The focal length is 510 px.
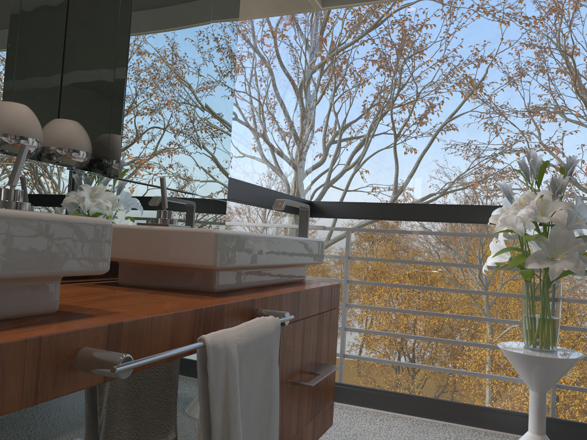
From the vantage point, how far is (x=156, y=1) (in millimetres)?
1487

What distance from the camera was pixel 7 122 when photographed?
1124mm

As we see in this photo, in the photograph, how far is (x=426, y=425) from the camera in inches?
96.2

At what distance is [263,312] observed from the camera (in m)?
1.14

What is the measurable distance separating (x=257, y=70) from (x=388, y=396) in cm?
291

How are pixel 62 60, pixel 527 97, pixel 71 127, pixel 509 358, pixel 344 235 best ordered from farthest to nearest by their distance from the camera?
pixel 344 235 > pixel 527 97 > pixel 509 358 > pixel 62 60 > pixel 71 127

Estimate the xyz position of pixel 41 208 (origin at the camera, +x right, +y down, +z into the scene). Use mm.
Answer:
(-574, -15, 1158)

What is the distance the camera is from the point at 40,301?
0.74m

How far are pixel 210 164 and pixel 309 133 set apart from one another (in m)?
11.5

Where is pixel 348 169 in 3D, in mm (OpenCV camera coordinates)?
(1802, -1483, 16729)

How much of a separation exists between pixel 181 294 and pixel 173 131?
2.10 feet

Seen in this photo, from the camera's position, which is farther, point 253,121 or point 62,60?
point 253,121

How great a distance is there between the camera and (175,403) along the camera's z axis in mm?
955

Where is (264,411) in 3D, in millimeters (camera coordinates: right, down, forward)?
(-56, 383, 988)

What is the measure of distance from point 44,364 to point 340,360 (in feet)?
22.5

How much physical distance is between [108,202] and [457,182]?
44.0 ft

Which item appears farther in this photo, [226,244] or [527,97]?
[527,97]

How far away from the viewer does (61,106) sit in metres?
1.46

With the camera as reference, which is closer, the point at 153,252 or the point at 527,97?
the point at 153,252

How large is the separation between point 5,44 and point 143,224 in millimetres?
613

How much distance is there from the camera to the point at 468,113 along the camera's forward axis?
462 centimetres

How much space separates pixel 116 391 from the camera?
804 millimetres

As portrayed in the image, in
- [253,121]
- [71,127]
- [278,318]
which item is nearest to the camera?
[278,318]
